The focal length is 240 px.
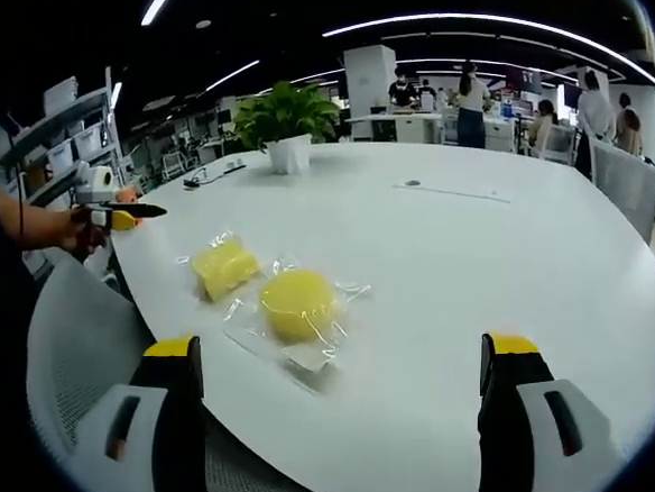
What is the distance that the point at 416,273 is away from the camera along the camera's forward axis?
0.284 meters

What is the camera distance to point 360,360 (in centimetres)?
20.1

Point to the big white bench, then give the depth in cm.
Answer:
[452, 262], 28.7 cm

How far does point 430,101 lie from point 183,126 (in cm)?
576.4

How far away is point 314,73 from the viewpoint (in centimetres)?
460.7

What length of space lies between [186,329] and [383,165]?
69.0cm

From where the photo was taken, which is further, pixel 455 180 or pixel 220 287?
pixel 455 180

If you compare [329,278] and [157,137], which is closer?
[329,278]

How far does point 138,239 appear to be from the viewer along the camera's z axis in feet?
1.859

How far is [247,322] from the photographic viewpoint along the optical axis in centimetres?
26.1

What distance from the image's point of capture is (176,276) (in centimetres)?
36.4

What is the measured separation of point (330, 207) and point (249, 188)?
1.223ft

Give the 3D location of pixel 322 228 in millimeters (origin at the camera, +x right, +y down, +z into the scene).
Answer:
(-9, -31, 424)

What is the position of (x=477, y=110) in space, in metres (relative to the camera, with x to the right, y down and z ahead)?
(1.521, -1.378, 1.768)

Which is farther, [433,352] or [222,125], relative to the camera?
[222,125]

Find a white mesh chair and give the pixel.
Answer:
(71,352)

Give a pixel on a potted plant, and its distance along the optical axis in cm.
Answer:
(284, 121), 66.8 cm

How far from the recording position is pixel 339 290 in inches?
11.22

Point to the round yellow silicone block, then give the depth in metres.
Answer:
[297, 303], 0.224 metres

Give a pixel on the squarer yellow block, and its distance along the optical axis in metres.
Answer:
(223, 265), 0.303 metres

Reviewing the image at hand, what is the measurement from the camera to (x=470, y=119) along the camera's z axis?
1.860 metres

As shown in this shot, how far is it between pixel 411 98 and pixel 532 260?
3860mm
